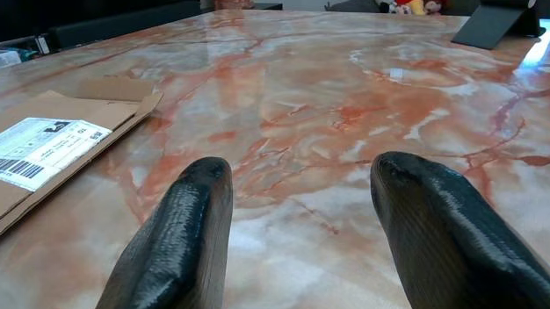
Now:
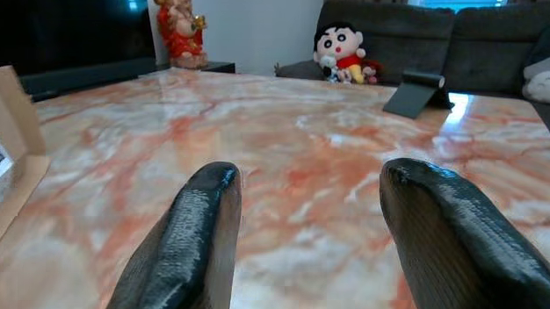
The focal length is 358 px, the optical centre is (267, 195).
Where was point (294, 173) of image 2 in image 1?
[347, 109]
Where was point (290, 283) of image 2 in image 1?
[340, 224]
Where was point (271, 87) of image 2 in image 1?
[321, 22]
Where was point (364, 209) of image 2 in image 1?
[428, 147]
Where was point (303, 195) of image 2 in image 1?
[357, 132]
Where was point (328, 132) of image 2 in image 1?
[386, 66]
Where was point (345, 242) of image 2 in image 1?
hidden
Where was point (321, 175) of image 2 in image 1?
[377, 111]
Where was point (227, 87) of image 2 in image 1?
[274, 24]
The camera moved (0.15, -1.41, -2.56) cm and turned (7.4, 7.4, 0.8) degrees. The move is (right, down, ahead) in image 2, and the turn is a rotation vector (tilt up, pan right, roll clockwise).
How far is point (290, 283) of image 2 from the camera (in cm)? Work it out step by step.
In image 1: (340, 224)
Lens distortion: small
Without the rotation = (340, 224) rotated by (-7.4, -7.4, -0.8) degrees = (294, 270)
Shift in y = 270 - 283 = -13 px
Pixels from centre = 270 - 195 = 75 px
Depth = (focal length * move down - pixels from centre * move ahead) / shift = (358 * (-1.41) - 75 * (-2.56)) / (-13) = (-504.78 - (-192)) / (-13) = -312.78 / (-13) = 24.1 cm
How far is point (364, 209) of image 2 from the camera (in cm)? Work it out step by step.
In image 1: (428, 147)
Lens distortion: small
Without the rotation = (428, 147) rotated by (-7.4, -7.4, -0.8) degrees = (374, 193)
Shift in y = 193 - 209 = -16 px
Pixels from centre = 193 - 195 = -2 px
Depth = (focal length * move down - pixels from centre * move ahead) / shift = (358 * (-1.41) - (-2) * (-2.56)) / (-16) = (-504.78 - 5.12) / (-16) = -509.9 / (-16) = 31.9 cm
